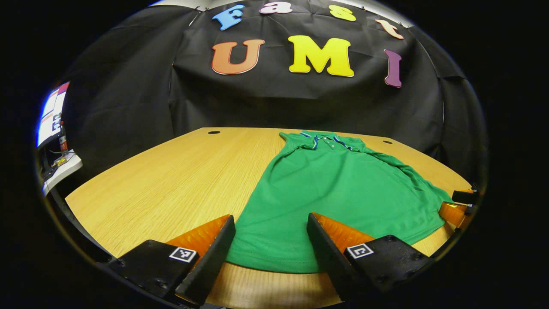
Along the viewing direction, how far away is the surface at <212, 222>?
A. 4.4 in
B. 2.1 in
A
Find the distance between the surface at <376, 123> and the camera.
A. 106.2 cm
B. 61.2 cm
B
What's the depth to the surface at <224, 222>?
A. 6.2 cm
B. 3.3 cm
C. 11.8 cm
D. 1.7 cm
C
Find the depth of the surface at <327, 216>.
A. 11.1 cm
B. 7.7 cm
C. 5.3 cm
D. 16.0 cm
D
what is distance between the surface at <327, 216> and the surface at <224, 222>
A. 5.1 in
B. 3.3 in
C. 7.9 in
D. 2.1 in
A
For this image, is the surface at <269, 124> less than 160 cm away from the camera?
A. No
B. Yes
B
